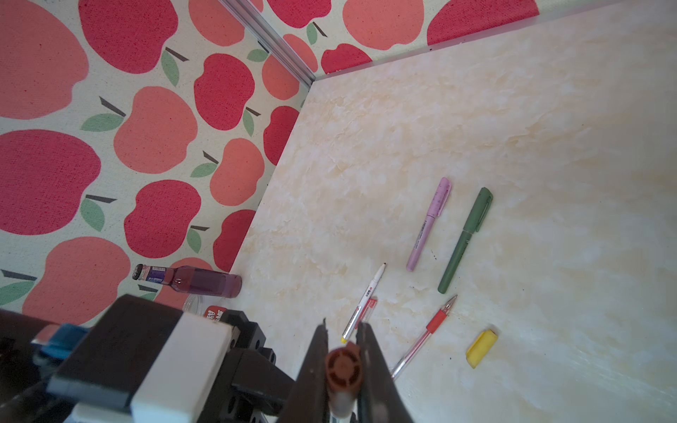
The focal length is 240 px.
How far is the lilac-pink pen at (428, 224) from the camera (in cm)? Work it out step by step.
True size ≈ 13.5 cm
Edges: (408, 270), (448, 180)
Size in the image = √((448 - 408)² + (270 - 180)²) = 98 px
Distance = focal length × true size / size in the image = 240 × 13.5 / 98 = 33.1 cm
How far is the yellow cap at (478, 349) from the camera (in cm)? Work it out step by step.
True size ≈ 4.2 cm
Edges: (468, 363), (493, 332)
Size in the image = √((493 - 468)² + (363 - 332)²) = 40 px
Distance = focal length × true size / size in the image = 240 × 4.2 / 40 = 25.2 cm
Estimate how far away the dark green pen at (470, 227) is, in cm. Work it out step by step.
True size ≈ 13.7 cm
Edges: (441, 293), (488, 190)
Size in the image = √((488 - 441)² + (293 - 190)²) = 113 px
Distance = focal length × true size / size in the image = 240 × 13.7 / 113 = 29.1 cm
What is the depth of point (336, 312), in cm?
39.6
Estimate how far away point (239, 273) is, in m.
0.62
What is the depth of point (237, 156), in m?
0.68
